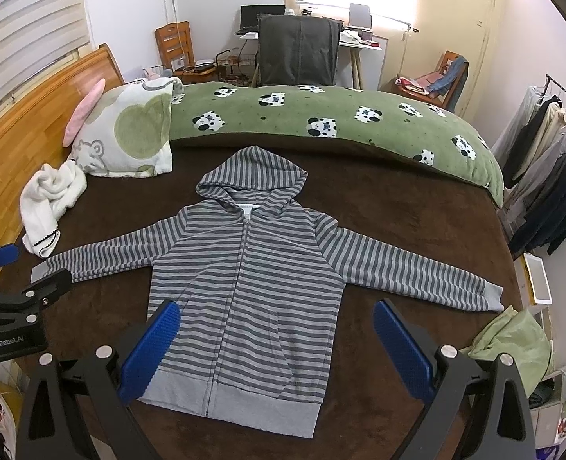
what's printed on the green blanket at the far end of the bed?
It has black and white animal faces that look like spotted dogs or cows.
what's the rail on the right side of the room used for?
hanging clothes
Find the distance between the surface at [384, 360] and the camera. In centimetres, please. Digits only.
41.9
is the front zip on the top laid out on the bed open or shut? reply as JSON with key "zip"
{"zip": "shut"}
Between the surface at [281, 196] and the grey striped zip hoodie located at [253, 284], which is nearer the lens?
grey striped zip hoodie located at [253, 284]
